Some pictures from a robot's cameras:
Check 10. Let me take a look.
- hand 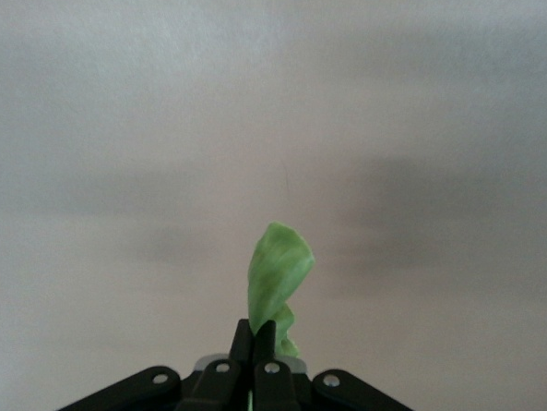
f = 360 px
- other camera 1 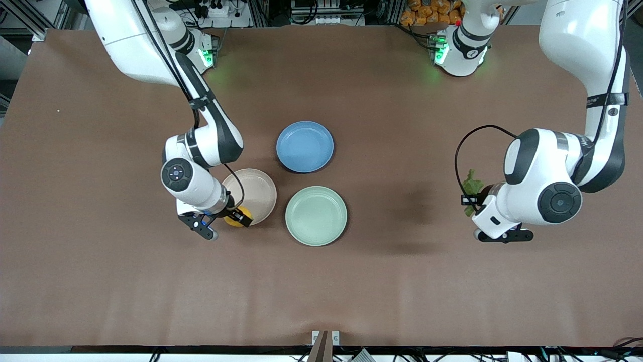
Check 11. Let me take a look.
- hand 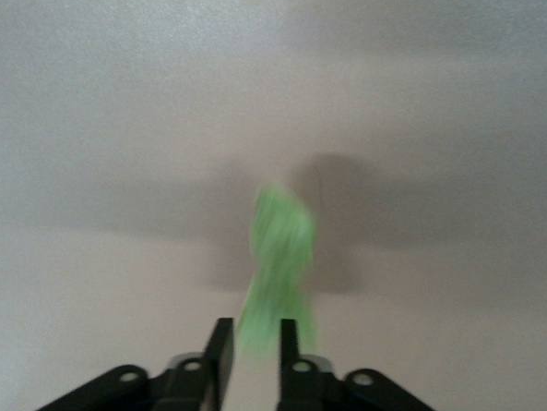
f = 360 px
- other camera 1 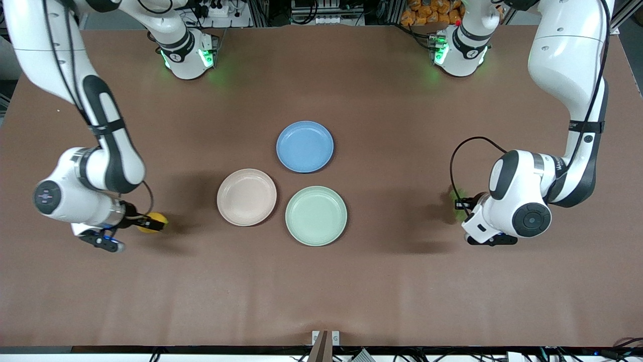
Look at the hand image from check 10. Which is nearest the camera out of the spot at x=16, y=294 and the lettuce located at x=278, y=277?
lettuce located at x=278, y=277

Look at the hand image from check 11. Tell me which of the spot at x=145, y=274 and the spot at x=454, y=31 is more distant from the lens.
spot at x=145, y=274

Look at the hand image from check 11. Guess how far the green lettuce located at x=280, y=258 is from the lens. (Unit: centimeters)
19.9

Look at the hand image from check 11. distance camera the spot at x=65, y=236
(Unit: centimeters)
27.4

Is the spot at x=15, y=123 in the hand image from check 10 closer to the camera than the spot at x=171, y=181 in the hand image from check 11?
No.

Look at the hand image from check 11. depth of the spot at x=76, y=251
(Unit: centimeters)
27.9

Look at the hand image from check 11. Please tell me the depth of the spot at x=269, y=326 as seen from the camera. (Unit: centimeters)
19.7

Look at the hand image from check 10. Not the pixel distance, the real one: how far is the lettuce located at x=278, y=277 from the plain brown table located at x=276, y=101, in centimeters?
18.0

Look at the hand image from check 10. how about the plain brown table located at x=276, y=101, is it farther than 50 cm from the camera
No.

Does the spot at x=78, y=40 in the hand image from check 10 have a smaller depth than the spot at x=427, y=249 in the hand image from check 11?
No.

